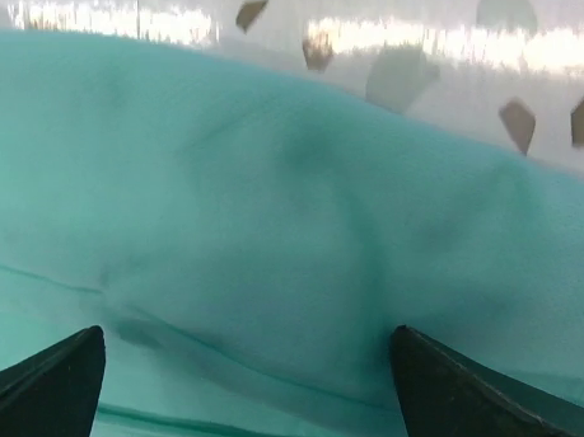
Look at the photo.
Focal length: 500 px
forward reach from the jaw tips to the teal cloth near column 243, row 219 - 2 centimeters
